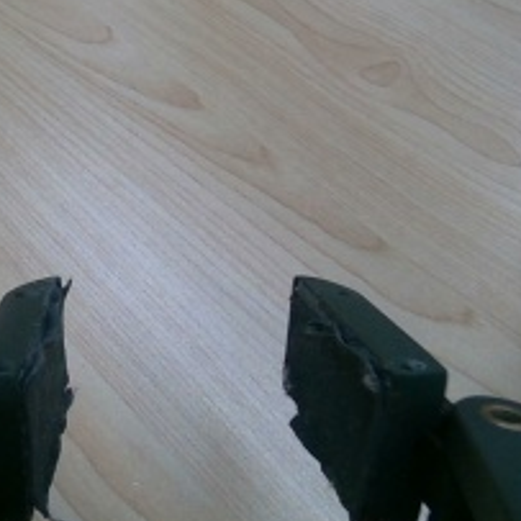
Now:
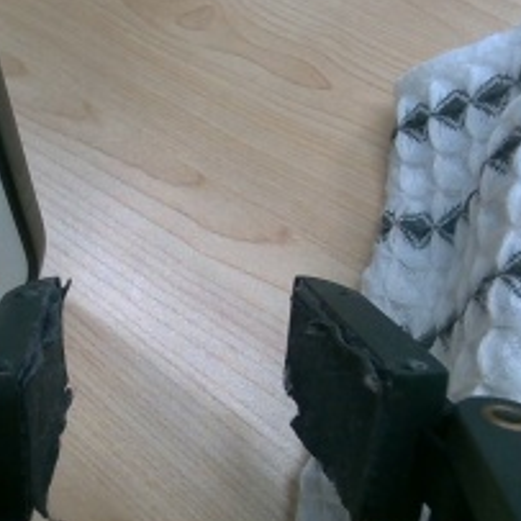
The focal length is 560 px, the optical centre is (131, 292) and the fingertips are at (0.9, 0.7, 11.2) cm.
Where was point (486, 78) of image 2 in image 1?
out of view
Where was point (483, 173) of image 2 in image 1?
out of view
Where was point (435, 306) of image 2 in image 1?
out of view
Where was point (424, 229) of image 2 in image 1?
out of view
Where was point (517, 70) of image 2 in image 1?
out of view
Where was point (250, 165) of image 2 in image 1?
[434, 237]
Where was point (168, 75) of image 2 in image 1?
[349, 130]
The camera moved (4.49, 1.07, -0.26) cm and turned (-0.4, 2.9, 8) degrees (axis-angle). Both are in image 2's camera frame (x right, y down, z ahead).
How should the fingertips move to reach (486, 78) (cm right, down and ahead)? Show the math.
In image 1: out of view, so can't triangulate
Depth by eye ≈ 15.2 cm
Right of the camera = (x - centre x) × depth / focal length = (486 - 131) × 15.2 / 560 = 9.6 cm
Down from the camera = (y - centre y) × depth / focal length = (78 - 292) × 15.2 / 560 = -5.8 cm
From the fingertips = (right, down, depth) - fingertips = (9.6, -5.8, 15.2) - (0.9, 0.7, 11.2) = (8.7, -6.5, 4.0) cm
Is that point where the fingertips would close? no
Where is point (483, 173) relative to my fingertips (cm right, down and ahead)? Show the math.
In image 1: out of view, so can't triangulate
Depth by eye ≈ 12.8 cm
Right of the camera = (x - centre x) × depth / focal length = (483 - 131) × 12.8 / 560 = 8.0 cm
Down from the camera = (y - centre y) × depth / focal length = (173 - 292) × 12.8 / 560 = -2.7 cm
From the fingertips = (right, down, depth) - fingertips = (8.0, -2.7, 12.8) - (0.9, 0.7, 11.2) = (7.1, -3.4, 1.6) cm
Is that point where the fingertips would close? no
